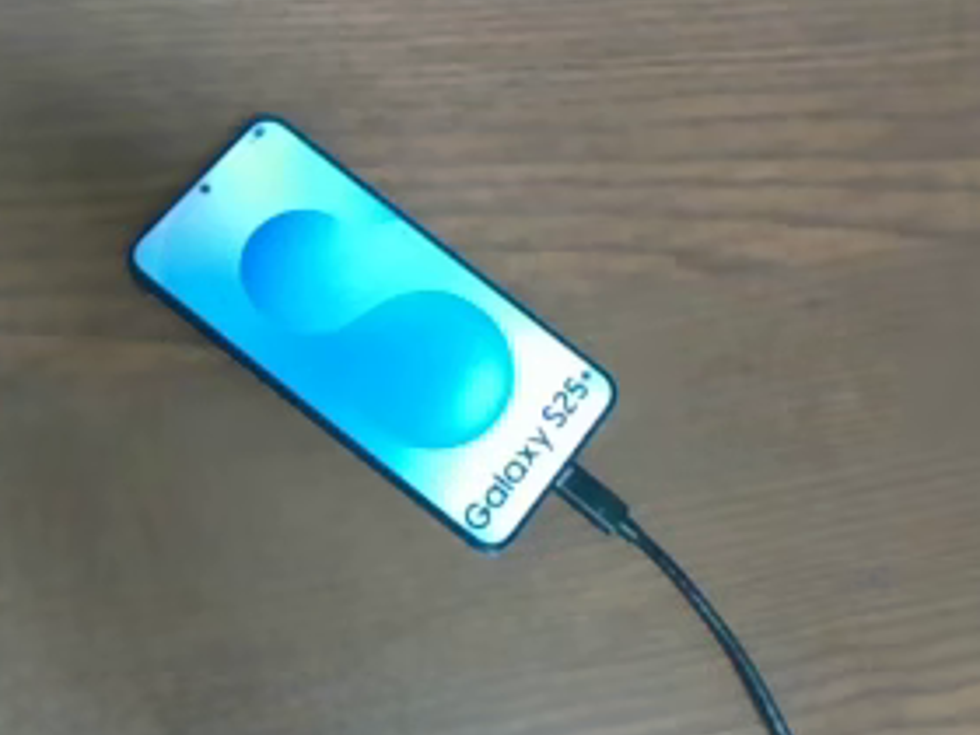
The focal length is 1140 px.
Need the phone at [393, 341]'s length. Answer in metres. 0.153m
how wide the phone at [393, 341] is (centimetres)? 7.3cm
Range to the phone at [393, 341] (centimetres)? 37.6cm
